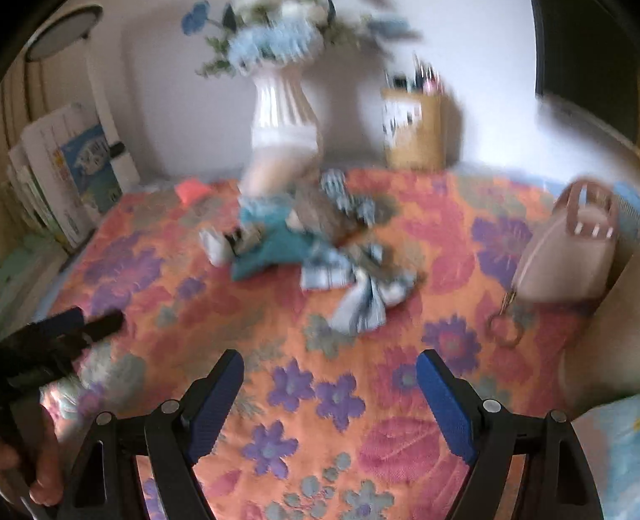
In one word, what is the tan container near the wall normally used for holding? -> Pens
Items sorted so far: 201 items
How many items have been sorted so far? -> So far, 201 items have been sorted.
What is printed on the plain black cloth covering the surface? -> It's not plain black; it's orange with flowers.
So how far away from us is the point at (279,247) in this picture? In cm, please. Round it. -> 21 cm.
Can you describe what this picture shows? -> A two-jawed gripper is over an orange floral cloth holding a small pile of fabric items, a bag, a white vase of flowers and a pen holder, with books off to the left.
